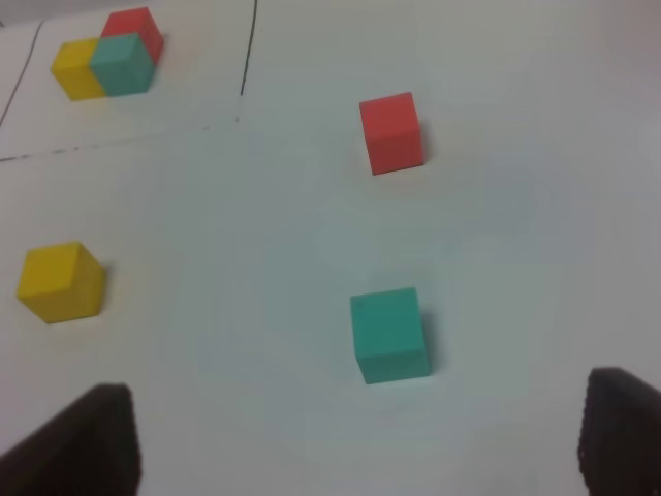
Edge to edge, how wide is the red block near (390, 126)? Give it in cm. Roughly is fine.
Approximately 4 centimeters.
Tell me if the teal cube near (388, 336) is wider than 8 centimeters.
No.
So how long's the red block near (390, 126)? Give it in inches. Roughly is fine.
Approximately 2 inches.
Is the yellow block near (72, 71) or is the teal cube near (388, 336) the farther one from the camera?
The yellow block.
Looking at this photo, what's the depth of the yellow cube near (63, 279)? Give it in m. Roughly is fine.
Approximately 0.41 meters.
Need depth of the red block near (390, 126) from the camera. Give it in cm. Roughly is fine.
Approximately 45 centimeters.
